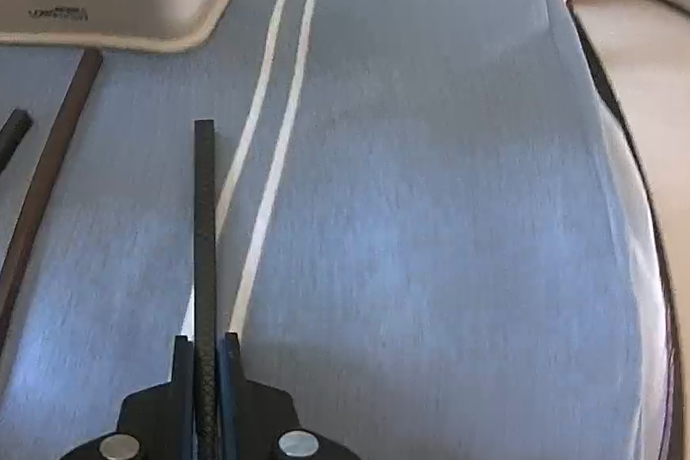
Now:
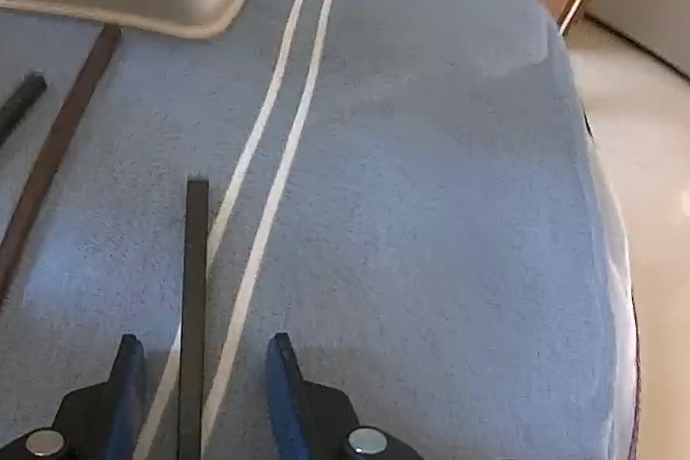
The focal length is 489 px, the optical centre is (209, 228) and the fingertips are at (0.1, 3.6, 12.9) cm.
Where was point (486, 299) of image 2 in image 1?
[497, 299]
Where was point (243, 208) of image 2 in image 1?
[233, 228]
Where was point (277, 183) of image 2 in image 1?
[267, 199]
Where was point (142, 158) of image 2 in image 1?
[129, 188]
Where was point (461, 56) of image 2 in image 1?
[456, 38]
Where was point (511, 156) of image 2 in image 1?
[518, 141]
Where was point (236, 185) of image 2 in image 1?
[224, 205]
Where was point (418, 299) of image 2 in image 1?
[425, 306]
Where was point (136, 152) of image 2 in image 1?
[123, 181]
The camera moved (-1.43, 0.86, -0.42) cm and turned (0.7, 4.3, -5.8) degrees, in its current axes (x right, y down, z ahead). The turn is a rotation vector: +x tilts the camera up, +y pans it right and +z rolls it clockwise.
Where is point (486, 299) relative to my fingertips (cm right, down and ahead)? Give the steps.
Same point in image 1: (497, 299)
Lens distortion: significant, but it mostly cancels in the depth
Without the rotation = (497, 299) rotated by (-0.7, -4.3, 5.8) degrees = (442, 328)
Parallax in x = 442 - 486 = -44 px
Pixels from centre = 442 - 209 = 233 px
Depth = (focal length * move right - pixels from centre * move ahead) / parallax = (489 * (-1.43) - 233 * (-0.42)) / (-44) = (-699.27 - (-97.86)) / (-44) = -601.41 / (-44) = 13.7 cm
Right of the camera ≈ 8.9 cm
Down from the camera ≈ 2.3 cm
Offset = (right, down, depth) - fingertips = (8.9, 2.3, 13.7) - (0.1, 3.6, 12.9) = (8.8, -1.3, 0.8) cm
Between the fingers? no
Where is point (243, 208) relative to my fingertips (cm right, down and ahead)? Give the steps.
Same point in image 1: (233, 228)
Lens distortion: small
Without the rotation = (233, 228) rotated by (-0.7, -4.3, 5.8) degrees = (196, 235)
Parallax in x = 196 - 243 = -47 px
Pixels from centre = 196 - 209 = -13 px
Depth = (focal length * move right - pixels from centre * move ahead) / parallax = (489 * (-1.43) - (-13) * (-0.42)) / (-47) = (-699.27 - 5.46) / (-47) = -704.73 / (-47) = 15.0 cm
Right of the camera = (x - centre x) * depth / focal length = (243 - 209) * 15.0 / 489 = 1.0 cm
Down from the camera = (y - centre y) * depth / focal length = (208 - 228) * 15.0 / 489 = -0.6 cm
Offset = (right, down, depth) - fingertips = (1.0, -0.6, 15.0) - (0.1, 3.6, 12.9) = (0.9, -4.2, 2.1) cm
Between the fingers? no
